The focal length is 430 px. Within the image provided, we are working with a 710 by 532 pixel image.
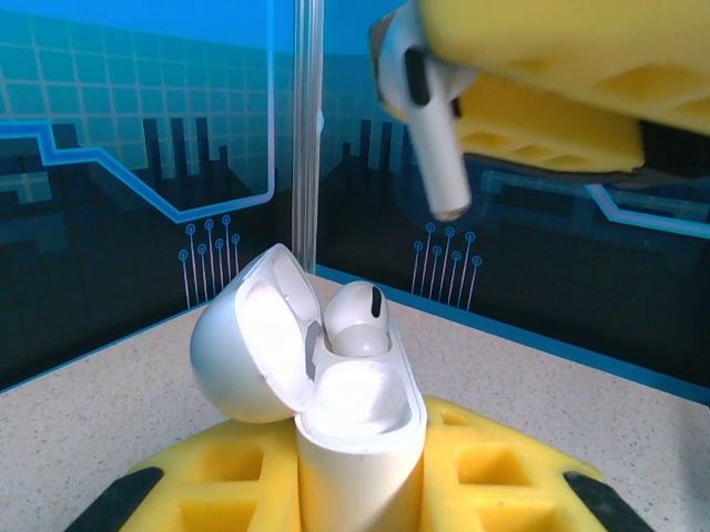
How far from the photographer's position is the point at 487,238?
0.715 metres

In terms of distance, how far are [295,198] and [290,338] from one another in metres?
0.825

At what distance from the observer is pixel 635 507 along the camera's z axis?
1.319 feet

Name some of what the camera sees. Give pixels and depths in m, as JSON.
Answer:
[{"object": "lid", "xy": [250, 333], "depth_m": 0.061}, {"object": "open case", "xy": [361, 443], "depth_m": 0.061}, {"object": "white earbud", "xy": [428, 122], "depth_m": 0.058}]

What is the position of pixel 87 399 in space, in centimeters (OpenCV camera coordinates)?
(-30.9, 15.5, 49.3)

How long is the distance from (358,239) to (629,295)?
467mm

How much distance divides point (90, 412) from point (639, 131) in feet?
1.819

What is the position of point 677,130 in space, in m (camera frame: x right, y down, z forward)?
(0.069, -0.029, 0.092)

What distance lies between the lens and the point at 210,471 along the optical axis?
66 millimetres

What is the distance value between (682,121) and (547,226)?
64.7 cm

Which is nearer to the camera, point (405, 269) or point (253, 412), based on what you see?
point (253, 412)

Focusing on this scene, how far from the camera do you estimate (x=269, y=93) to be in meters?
0.754

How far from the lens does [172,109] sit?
2.013ft

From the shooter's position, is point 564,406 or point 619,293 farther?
point 619,293

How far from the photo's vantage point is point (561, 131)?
8.4 centimetres

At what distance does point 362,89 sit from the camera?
29.92 inches

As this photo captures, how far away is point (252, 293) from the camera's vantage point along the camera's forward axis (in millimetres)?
70
